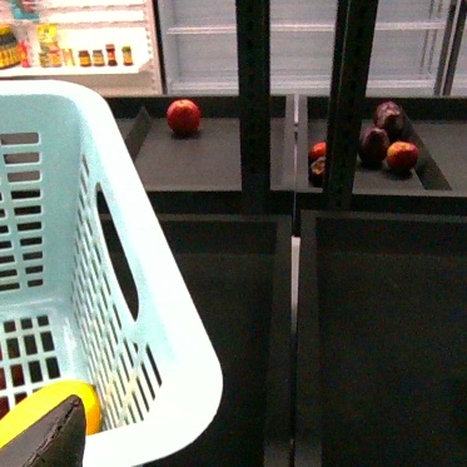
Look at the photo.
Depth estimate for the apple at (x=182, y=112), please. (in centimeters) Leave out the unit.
140.0
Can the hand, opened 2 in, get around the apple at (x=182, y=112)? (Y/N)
N
